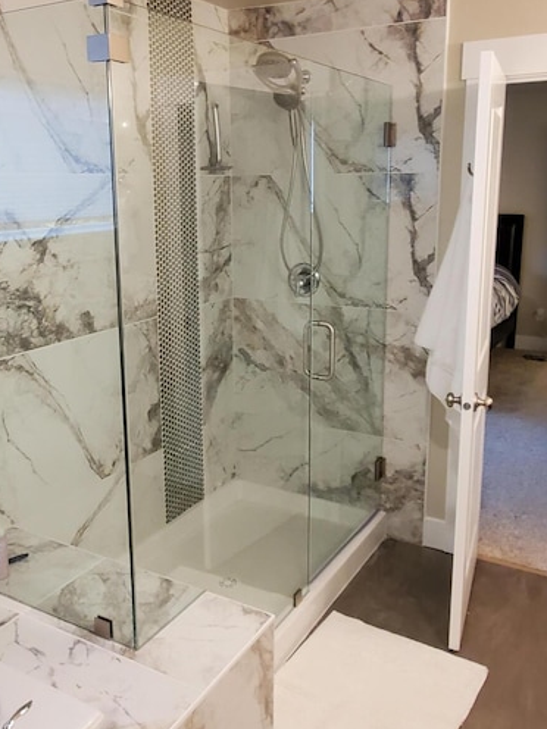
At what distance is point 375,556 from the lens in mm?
3251

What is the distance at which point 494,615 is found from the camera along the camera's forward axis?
2846mm

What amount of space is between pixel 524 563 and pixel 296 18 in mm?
2576

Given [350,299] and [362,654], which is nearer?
[362,654]

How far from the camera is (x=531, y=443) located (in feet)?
15.2

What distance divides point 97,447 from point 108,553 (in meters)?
0.47

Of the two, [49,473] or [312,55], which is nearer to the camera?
[49,473]

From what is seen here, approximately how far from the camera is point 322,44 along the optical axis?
3018 millimetres

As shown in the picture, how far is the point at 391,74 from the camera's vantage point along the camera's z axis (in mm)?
2920

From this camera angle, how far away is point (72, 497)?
2472mm

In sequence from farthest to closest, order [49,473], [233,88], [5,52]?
1. [233,88]
2. [49,473]
3. [5,52]

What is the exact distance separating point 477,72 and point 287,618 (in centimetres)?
218

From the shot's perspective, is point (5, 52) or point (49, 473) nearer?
point (5, 52)

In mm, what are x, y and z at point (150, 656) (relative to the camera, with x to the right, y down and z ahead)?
(-314, 738, 1842)

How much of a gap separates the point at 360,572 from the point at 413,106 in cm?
198

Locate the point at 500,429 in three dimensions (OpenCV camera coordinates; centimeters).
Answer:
(151, 43, 487)

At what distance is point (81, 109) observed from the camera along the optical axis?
190cm

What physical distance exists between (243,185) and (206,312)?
1.94 feet

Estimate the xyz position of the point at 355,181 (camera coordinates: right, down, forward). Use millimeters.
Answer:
(347, -786, 3024)

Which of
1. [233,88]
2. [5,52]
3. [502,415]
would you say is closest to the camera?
[5,52]

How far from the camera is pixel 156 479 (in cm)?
283

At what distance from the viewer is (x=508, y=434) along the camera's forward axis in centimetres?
478

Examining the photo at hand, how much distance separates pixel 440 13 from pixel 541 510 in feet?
7.90
